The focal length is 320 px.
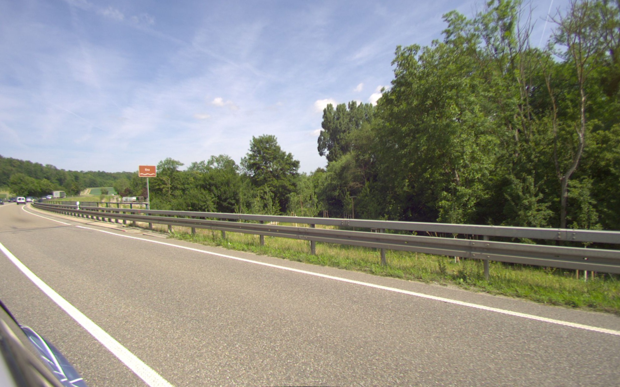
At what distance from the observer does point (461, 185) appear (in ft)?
92.3

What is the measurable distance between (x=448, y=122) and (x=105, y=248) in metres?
21.5

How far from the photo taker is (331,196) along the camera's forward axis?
58846 millimetres

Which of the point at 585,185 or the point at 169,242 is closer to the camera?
the point at 169,242

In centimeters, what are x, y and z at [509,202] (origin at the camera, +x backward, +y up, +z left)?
(-2486, -76, -1578)

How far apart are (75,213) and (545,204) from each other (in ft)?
105

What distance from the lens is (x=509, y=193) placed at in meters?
24.8

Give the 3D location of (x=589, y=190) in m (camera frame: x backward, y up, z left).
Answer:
(-17.79, 0.12, -15.70)

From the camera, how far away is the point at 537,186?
19.5 meters

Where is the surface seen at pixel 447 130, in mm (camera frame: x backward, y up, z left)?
(-21529, 4034, -9508)

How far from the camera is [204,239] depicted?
11044mm

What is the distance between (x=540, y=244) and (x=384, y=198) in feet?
109

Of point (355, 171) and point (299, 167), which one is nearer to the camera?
point (355, 171)

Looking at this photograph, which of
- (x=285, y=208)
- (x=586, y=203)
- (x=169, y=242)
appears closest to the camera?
(x=169, y=242)

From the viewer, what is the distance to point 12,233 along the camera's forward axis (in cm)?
1545

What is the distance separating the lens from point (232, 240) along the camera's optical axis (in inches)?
435

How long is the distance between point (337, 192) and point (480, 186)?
99.6 ft

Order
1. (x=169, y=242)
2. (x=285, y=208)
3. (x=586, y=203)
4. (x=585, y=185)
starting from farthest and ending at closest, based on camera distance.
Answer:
(x=285, y=208), (x=585, y=185), (x=586, y=203), (x=169, y=242)

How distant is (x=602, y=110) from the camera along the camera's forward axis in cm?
2646

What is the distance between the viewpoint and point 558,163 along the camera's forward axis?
2022 cm

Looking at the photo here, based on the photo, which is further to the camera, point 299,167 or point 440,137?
point 299,167

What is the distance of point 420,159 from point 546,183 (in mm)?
13572

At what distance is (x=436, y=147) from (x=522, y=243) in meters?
18.5
